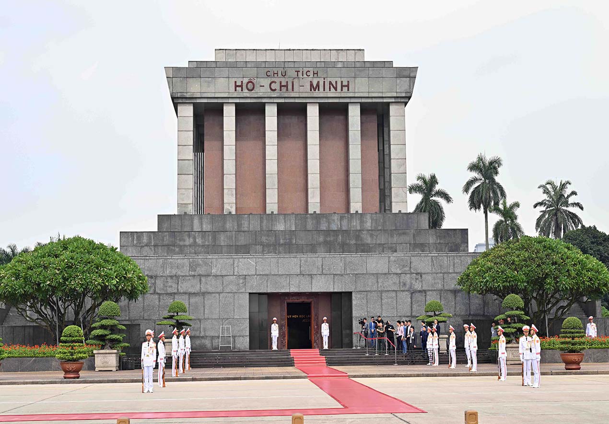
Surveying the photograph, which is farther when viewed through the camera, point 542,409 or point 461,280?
point 461,280

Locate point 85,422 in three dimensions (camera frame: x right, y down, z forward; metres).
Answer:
(-4.43, 4.26, 15.63)

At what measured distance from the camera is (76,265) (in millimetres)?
32469

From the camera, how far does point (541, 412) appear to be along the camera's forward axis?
1648 centimetres

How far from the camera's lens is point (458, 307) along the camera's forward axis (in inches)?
1459

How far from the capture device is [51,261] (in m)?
32.5

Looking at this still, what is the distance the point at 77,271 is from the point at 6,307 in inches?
324

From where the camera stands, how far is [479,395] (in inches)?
800

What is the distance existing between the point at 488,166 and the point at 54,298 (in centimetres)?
5152

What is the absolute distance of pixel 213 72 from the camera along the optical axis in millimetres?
45000

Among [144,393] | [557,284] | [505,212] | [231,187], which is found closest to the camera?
[144,393]

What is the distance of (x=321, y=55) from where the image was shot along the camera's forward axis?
47500 millimetres

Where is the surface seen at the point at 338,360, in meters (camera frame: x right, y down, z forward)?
(1.46, 6.41, 33.41)

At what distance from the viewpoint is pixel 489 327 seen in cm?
3638

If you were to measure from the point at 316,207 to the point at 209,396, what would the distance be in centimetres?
2450

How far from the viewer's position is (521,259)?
34.1 meters

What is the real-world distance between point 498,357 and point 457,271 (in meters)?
12.0

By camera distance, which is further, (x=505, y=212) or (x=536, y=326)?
(x=505, y=212)

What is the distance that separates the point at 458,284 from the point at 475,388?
1399 cm

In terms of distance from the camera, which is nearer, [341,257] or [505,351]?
[505,351]

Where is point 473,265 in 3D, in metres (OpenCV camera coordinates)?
(7.75, 2.47, 35.47)

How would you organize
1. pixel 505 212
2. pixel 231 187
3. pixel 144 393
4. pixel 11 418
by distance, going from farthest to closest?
1. pixel 505 212
2. pixel 231 187
3. pixel 144 393
4. pixel 11 418

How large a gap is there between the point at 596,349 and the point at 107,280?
20813mm
